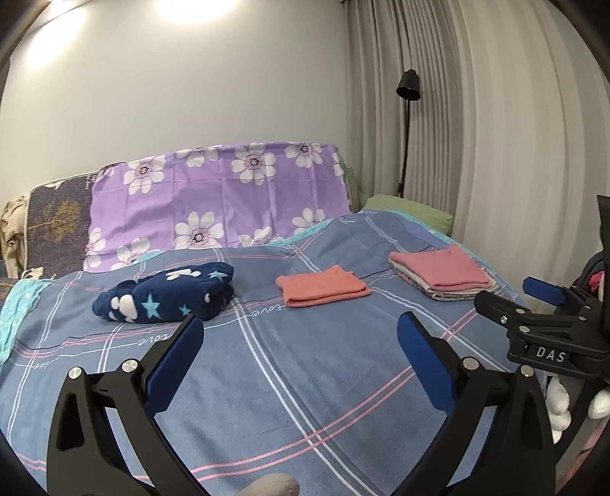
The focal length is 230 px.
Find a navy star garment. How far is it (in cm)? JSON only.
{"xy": [167, 292], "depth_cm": 43.1}
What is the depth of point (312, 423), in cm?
23.9
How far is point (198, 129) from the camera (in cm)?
112.2
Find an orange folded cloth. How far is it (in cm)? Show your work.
Location: (321, 286)
Edges: (281, 293), (359, 279)
Size in the image = √((359 − 281)² + (293 − 279)²) = 79 px
Physical size ≈ 19.3 cm
Distance = focal length × physical size / size in the image = 230 × 19.3 / 79 = 56.2 cm
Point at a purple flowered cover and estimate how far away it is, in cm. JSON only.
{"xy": [217, 203], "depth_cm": 108.8}
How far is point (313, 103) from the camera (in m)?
1.410
